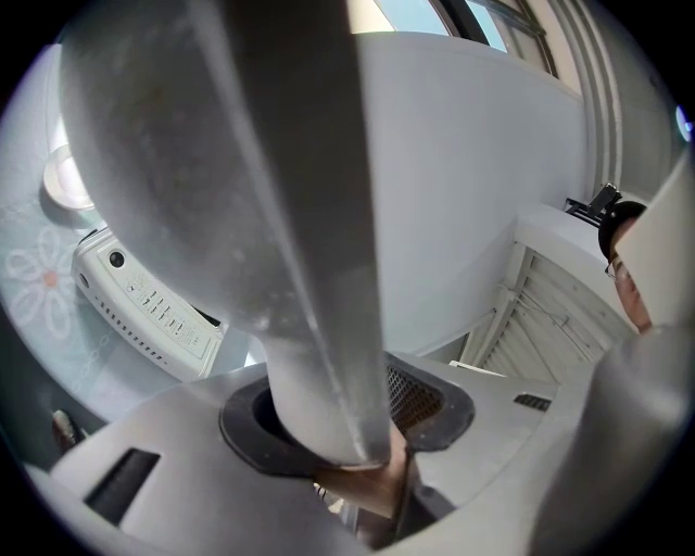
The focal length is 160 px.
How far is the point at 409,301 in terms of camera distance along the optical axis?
109.9 centimetres

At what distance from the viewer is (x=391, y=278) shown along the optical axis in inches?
37.77

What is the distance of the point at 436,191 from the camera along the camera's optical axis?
714 millimetres

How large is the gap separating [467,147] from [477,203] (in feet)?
1.09

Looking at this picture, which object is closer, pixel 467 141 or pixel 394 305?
pixel 467 141

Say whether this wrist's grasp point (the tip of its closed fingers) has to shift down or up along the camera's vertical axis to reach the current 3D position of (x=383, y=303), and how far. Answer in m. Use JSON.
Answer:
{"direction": "down", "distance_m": 0.128}

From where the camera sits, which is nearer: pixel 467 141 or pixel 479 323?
pixel 467 141

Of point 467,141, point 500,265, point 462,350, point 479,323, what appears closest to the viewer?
point 467,141

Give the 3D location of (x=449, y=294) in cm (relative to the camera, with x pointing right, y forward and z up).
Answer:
(79.3, 115.5, -14.5)

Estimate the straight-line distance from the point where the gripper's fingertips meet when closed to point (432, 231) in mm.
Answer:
914

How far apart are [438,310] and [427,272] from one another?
1.503ft

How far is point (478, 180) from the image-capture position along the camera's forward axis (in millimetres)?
701

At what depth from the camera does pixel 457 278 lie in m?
1.08

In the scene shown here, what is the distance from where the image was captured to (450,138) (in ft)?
1.87

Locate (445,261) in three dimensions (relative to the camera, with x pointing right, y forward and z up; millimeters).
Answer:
(638, 968, 98)

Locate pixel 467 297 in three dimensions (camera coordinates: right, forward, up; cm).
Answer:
(104.2, 123.1, -18.1)

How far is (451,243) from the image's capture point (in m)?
0.90

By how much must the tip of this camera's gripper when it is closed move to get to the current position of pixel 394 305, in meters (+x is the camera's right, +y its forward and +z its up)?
(0.319, 0.983, -0.150)

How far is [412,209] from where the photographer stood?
2.453ft

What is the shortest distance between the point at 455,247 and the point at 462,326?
1.06m

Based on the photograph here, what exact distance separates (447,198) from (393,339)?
1.13m

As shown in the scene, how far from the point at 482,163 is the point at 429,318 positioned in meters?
1.17

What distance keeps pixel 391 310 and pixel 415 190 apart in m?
0.77

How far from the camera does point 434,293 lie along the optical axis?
111.4cm

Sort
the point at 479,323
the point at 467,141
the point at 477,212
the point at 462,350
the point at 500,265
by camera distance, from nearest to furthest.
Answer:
the point at 467,141, the point at 477,212, the point at 500,265, the point at 479,323, the point at 462,350
